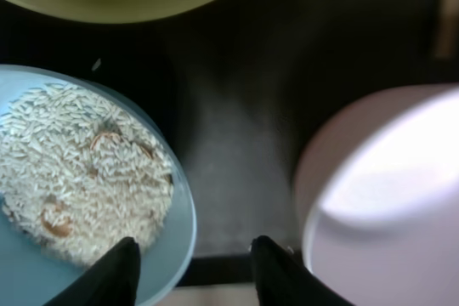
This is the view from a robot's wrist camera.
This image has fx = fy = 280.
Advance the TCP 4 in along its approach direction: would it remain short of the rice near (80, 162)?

no

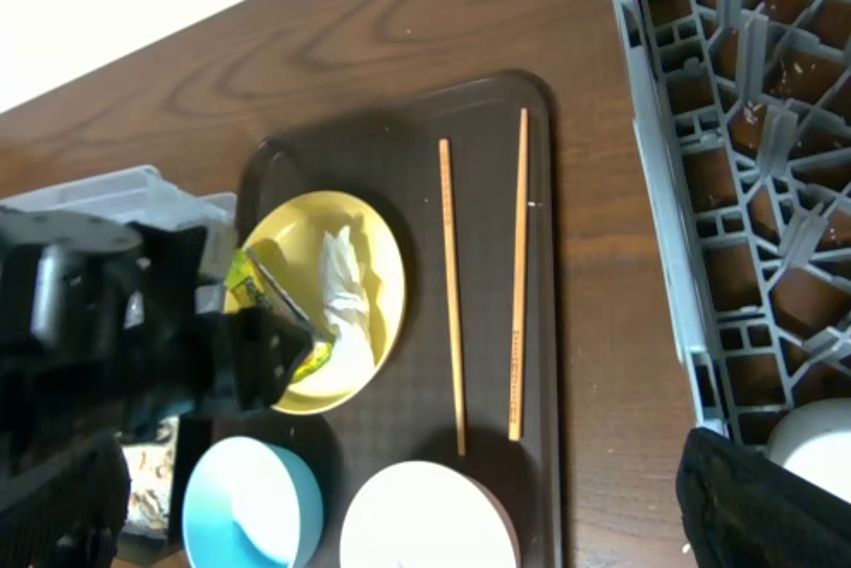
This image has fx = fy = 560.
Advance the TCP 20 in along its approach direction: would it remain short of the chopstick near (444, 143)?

no

